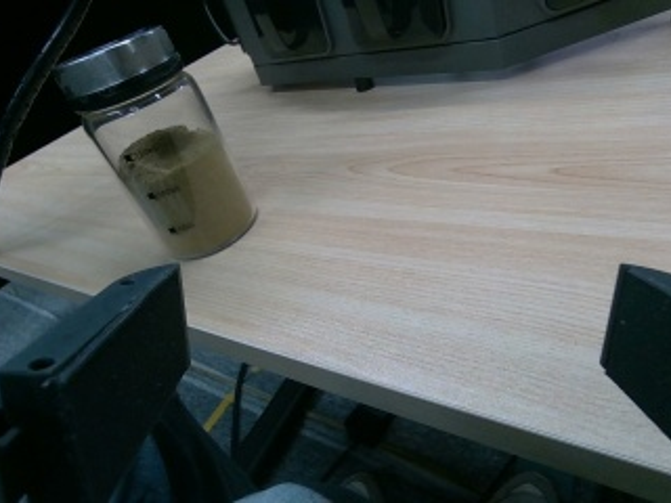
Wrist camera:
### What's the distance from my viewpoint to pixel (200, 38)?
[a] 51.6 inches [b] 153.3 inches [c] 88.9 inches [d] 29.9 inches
[a]

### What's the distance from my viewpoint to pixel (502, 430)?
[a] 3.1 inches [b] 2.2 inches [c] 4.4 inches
[c]

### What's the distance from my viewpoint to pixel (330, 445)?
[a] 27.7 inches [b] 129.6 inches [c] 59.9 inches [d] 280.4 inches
[a]

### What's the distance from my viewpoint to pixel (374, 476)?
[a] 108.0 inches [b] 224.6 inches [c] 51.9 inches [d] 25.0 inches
[d]

